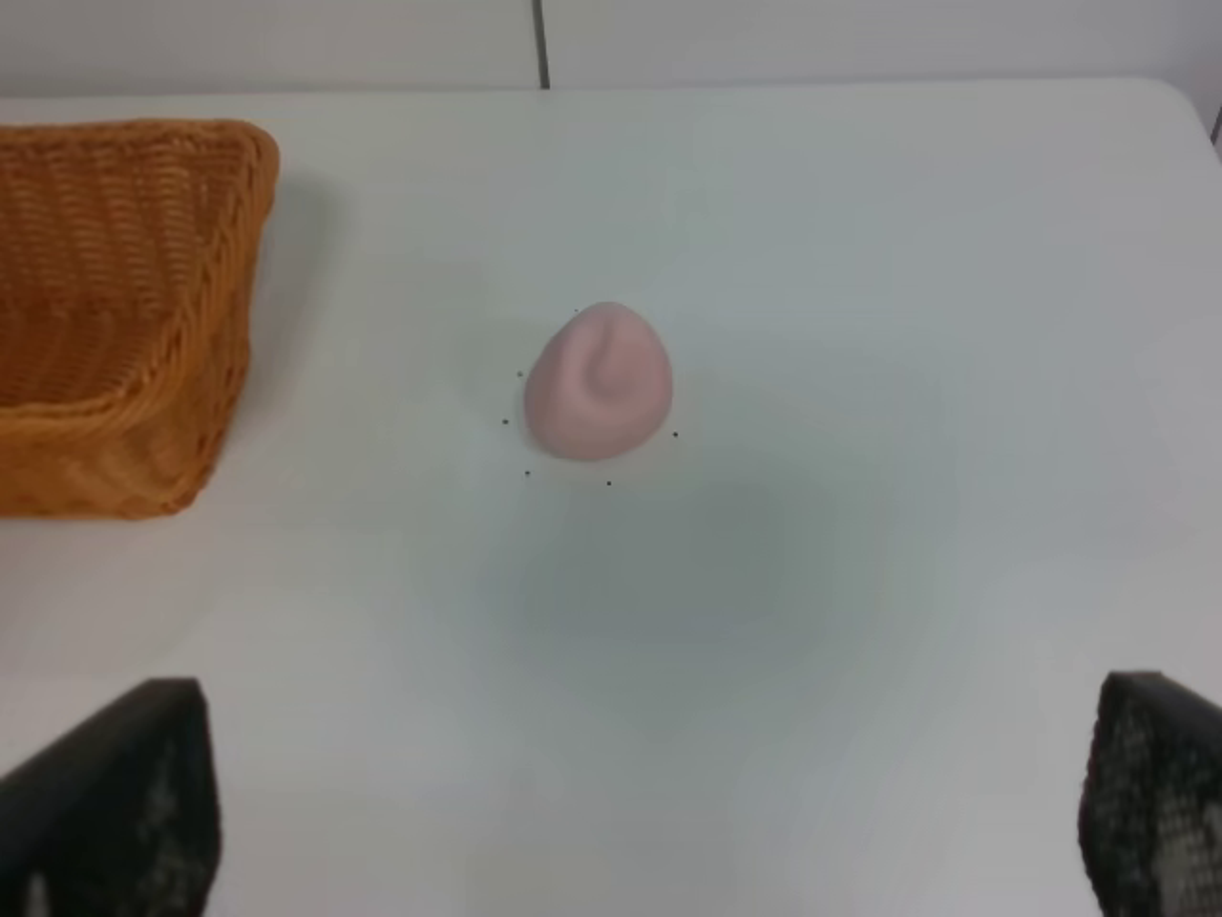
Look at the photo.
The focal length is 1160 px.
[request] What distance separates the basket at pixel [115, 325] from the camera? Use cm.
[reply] 56.3 cm.
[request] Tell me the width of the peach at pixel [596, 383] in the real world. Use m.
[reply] 0.071 m.
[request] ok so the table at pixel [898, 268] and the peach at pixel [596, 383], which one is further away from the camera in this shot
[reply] The table.
